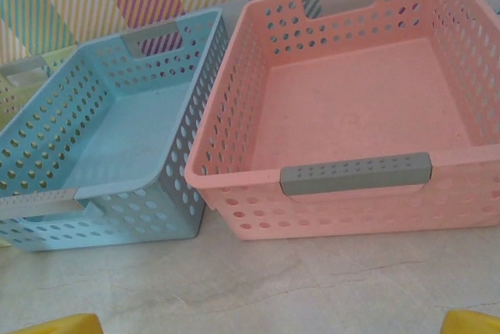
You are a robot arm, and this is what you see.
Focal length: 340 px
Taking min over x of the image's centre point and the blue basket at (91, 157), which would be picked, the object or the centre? The object.
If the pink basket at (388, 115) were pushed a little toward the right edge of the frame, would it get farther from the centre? Yes.
